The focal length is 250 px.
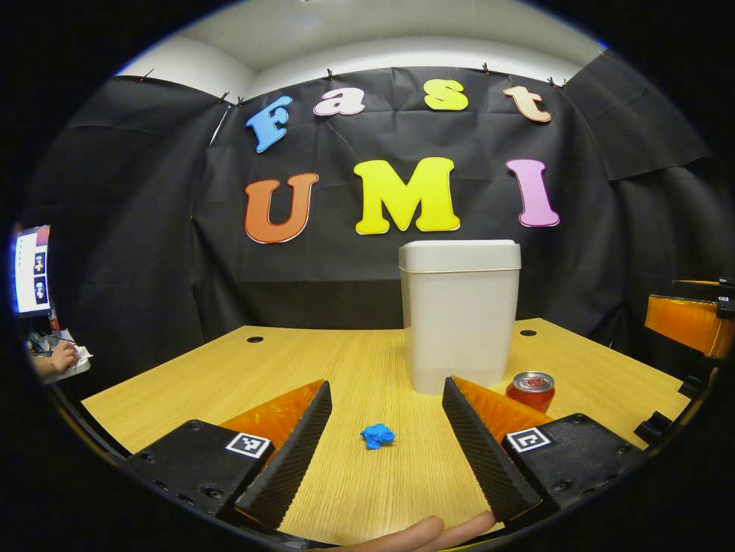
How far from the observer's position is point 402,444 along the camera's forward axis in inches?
9.15

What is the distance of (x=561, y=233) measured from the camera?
64.5cm

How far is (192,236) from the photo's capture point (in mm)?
803

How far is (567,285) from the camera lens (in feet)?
2.149

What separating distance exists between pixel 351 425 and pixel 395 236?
2.039ft

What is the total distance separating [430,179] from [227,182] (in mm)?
793

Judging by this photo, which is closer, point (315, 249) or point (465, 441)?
point (465, 441)

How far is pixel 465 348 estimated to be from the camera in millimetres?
340

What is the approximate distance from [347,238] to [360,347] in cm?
39.7

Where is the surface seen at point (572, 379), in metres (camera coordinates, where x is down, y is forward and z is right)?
(0.210, 0.286, 0.365)

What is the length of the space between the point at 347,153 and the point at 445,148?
0.353 m

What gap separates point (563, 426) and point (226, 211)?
105.4cm

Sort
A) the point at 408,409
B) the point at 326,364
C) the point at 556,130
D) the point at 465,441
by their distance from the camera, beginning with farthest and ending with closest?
the point at 556,130
the point at 326,364
the point at 408,409
the point at 465,441

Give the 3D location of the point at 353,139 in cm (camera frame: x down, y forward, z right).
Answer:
(-58.5, 79.2, -6.4)

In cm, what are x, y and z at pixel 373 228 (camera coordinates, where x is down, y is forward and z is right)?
(-17.5, 77.2, 1.7)

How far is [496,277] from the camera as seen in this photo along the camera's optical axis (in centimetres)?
32.2

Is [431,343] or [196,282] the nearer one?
[431,343]

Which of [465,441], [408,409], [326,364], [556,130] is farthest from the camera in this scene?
[556,130]

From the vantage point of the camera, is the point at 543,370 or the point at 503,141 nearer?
the point at 543,370

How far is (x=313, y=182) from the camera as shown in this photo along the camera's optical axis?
809 millimetres

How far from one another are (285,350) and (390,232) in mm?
503

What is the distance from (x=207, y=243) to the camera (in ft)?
2.662

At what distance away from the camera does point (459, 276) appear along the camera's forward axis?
0.324 m
